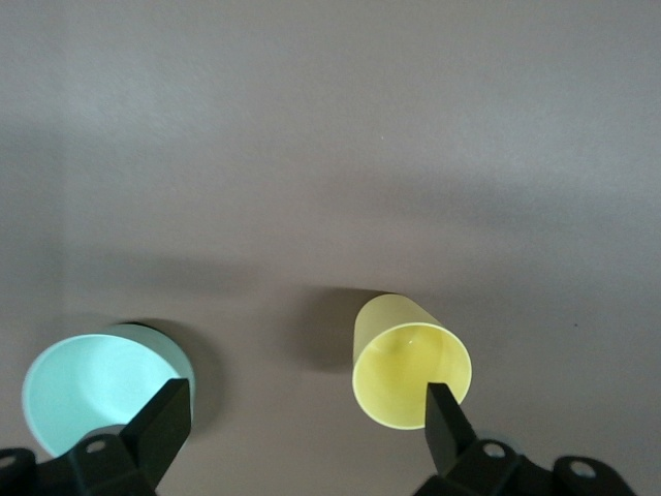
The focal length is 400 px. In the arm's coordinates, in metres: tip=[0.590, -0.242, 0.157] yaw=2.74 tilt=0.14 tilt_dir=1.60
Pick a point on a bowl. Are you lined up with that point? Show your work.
Bowl: pixel (88, 385)
Spot straight below the gripper: (309, 288)
Offset right in the picture ~ -0.187 m
Offset up in the picture ~ -0.079 m
Picture right, in the arm's axes = (cos(yaw), sin(yaw)) = (cos(2.74), sin(2.74)) = (-0.920, 0.391)
Picture up, in the arm's axes = (-sin(yaw), cos(yaw)) = (-0.391, -0.920)
Move = offset right * picture right + offset up * picture up = -0.187 * (-0.920, 0.391) + (-0.079) * (-0.391, -0.920) = (0.203, 0.000) m
Goal = tip + move = (0.590, -0.242) + (0.203, 0.000) = (0.793, -0.242) m
Length of the move = sqrt(0.203**2 + 0.000**2) = 0.203 m
Lined up (within 0.02 m)? 0.203 >= 0.02, so no
